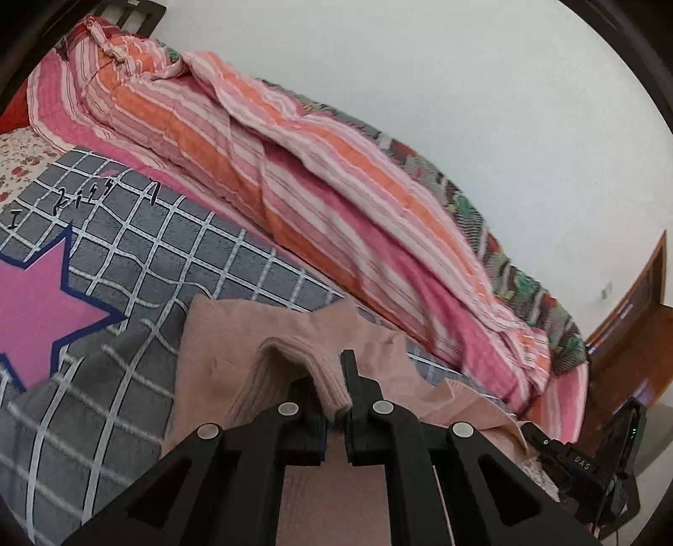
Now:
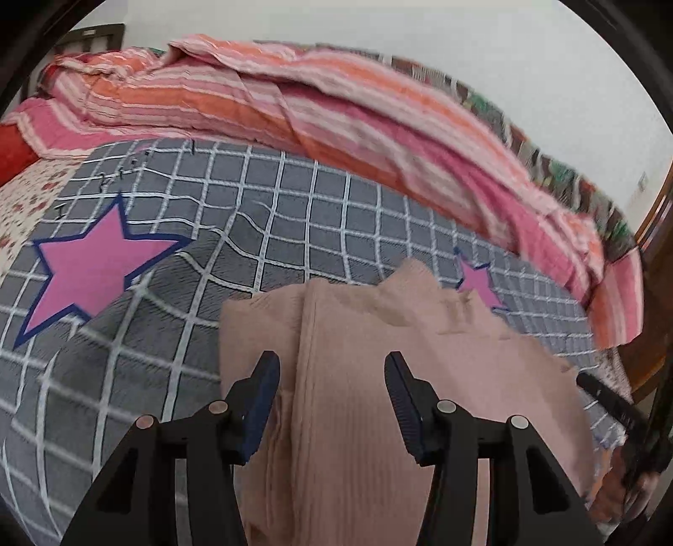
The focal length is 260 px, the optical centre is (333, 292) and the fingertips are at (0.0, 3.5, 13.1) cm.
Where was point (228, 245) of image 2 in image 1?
[157, 340]
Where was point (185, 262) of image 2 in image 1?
[110, 358]
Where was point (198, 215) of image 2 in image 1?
[138, 284]
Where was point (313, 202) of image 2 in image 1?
[257, 297]
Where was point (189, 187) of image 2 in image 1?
[138, 242]
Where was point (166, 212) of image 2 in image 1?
[107, 270]
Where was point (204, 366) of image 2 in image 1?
[121, 471]
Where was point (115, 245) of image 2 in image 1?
[51, 293]
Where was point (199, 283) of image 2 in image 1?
[122, 380]
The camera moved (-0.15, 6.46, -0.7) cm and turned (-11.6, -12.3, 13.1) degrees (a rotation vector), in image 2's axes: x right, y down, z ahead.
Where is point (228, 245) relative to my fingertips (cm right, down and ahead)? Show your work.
Same point in image 1: (157, 340)
Lens distortion: too large to triangulate
Estimated depth ≈ 20.2 cm
Right of the camera ≈ -8.8 cm
Down from the camera ≈ -3.9 cm
Offset = (right, down, depth) - fingertips = (-8.8, -3.9, 20.2) - (0.0, 3.5, 13.1) = (-8.8, -7.4, 7.1) cm
Between the fingers? no
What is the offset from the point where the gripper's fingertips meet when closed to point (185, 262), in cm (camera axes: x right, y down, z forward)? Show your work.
Same point in image 1: (110, 358)
Lens distortion: too large to triangulate
Estimated depth ≈ 16.1 cm
Right of the camera ≈ -10.4 cm
Down from the camera ≈ -2.1 cm
Offset = (right, down, depth) - fingertips = (-10.4, -2.1, 16.1) - (0.0, 3.5, 13.1) = (-10.4, -5.6, 3.0) cm
Between the fingers? no
